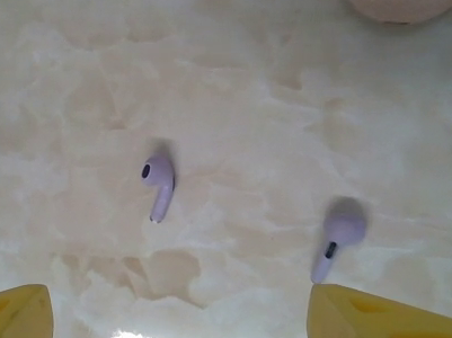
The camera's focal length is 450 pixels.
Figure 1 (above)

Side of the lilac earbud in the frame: left.
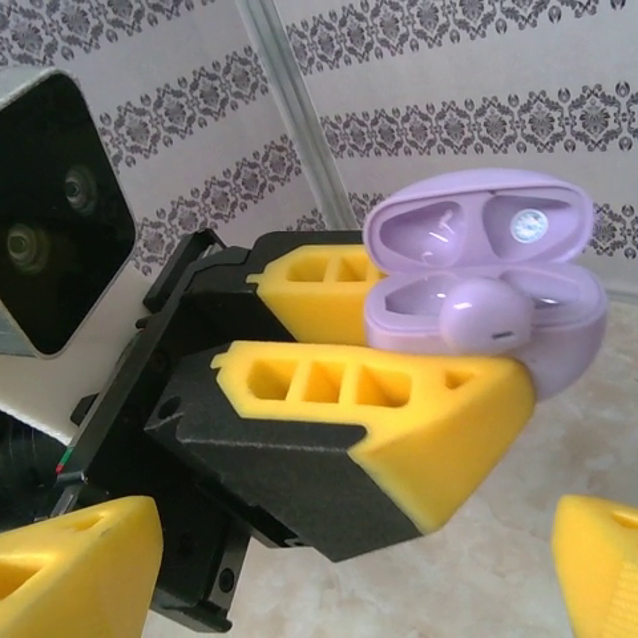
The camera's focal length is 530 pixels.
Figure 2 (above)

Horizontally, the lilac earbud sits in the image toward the right.
